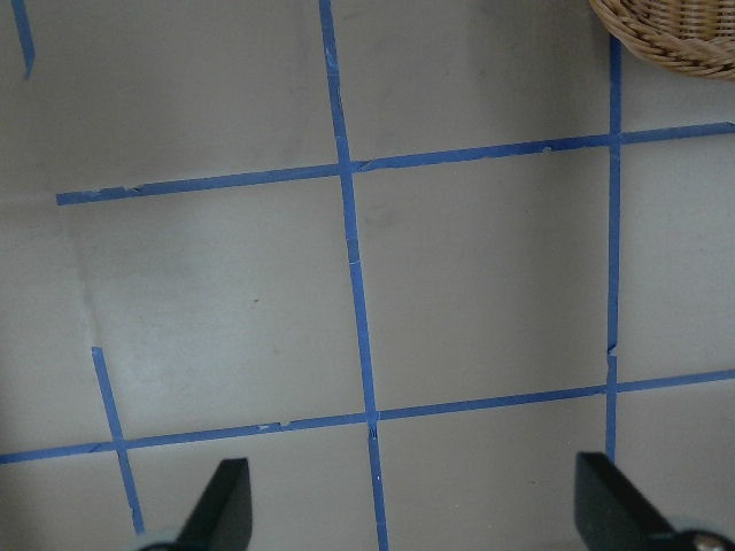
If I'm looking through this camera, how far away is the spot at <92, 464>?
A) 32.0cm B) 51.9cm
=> B
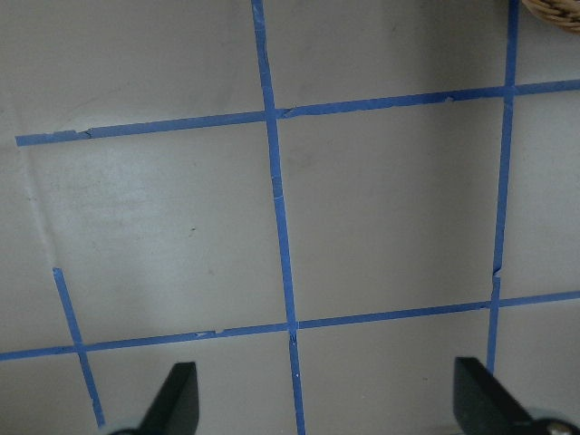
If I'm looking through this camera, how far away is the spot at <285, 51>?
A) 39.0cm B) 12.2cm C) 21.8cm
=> A
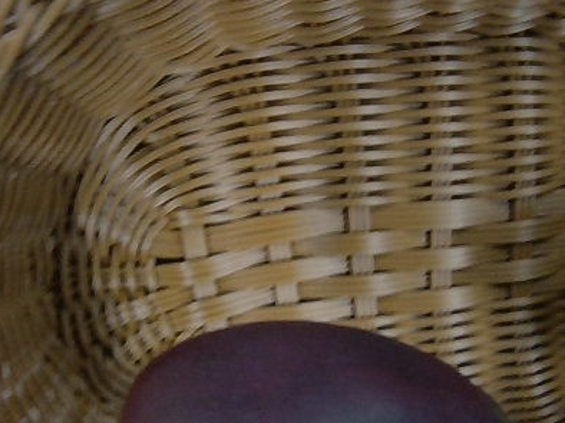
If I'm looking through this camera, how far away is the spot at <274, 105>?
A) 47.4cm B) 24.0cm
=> B
